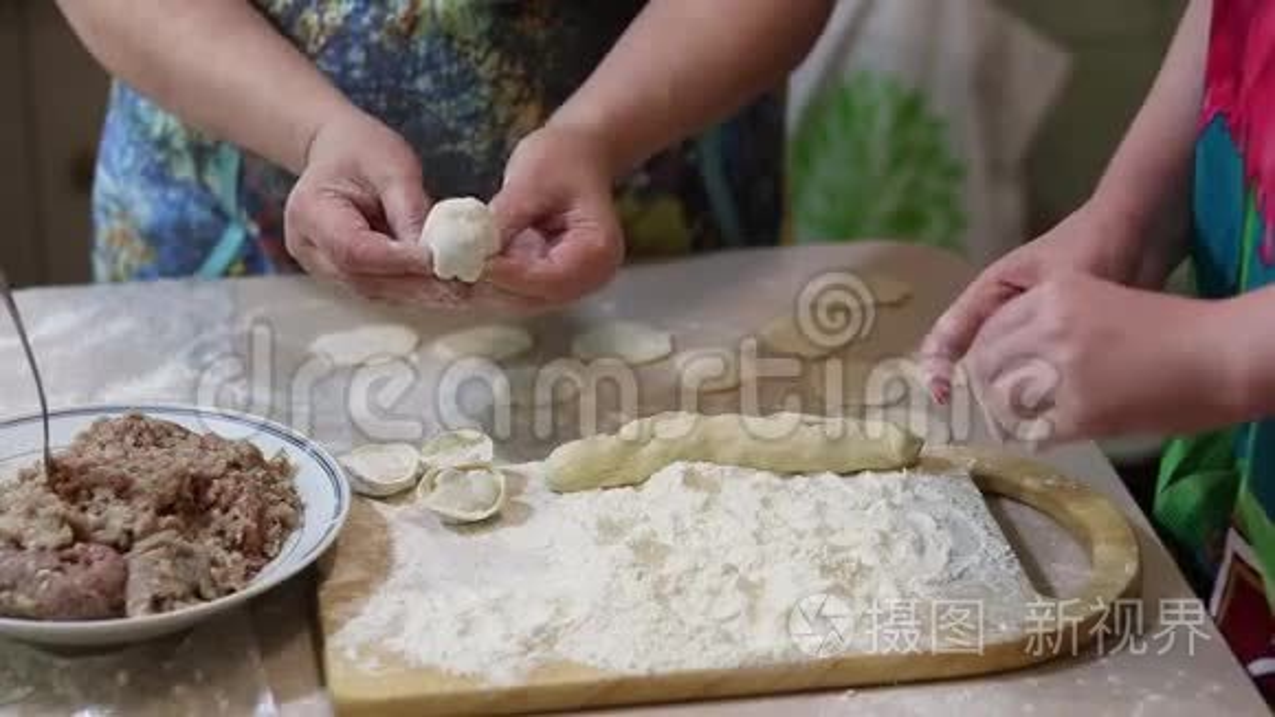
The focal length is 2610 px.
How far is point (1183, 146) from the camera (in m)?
1.473
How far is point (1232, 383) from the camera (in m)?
1.208
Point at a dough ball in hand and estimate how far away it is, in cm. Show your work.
Location: (460, 238)
Edges: (460, 280), (462, 199)
Size in the image = sqrt((462 - 460)^2 + (280 - 199)^2) = 81 px
Actual size: about 4.4 cm
Depth = focal length * actual size / size in the image = 2610 * 4.4 / 81 = 141.8 cm
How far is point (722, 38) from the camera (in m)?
1.584
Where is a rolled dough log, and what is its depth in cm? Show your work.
Location: (728, 449)
Edges: (548, 458), (917, 440)
Size in the image = sqrt((917 - 548)^2 + (458 - 440)^2) = 369 px
Actual size: about 20.2 cm
Depth = focal length * actual size / size in the image = 2610 * 20.2 / 369 = 142.9 cm
